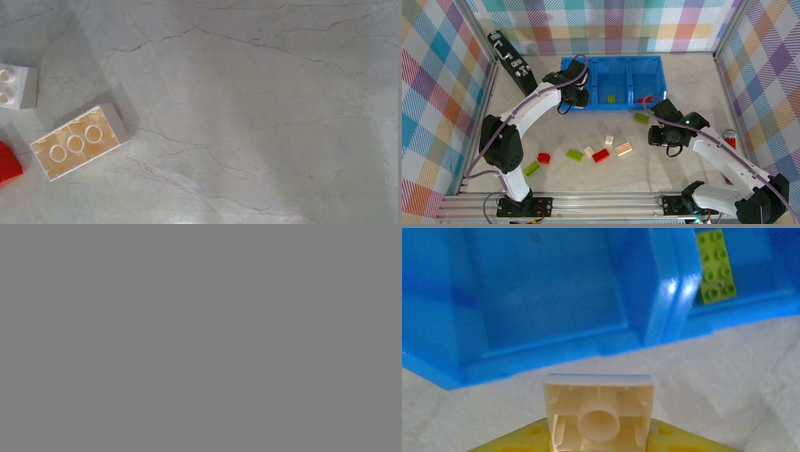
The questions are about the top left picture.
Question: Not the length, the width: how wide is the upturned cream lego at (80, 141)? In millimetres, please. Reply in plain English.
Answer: The physical width of the upturned cream lego at (80, 141) comes out to 31 millimetres.

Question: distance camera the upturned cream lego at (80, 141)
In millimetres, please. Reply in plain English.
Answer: The distance from the camera to the upturned cream lego at (80, 141) is 213 millimetres.

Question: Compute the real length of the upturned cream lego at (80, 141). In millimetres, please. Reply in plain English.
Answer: Judging from the image, the upturned cream lego at (80, 141) is about 66 millimetres long.

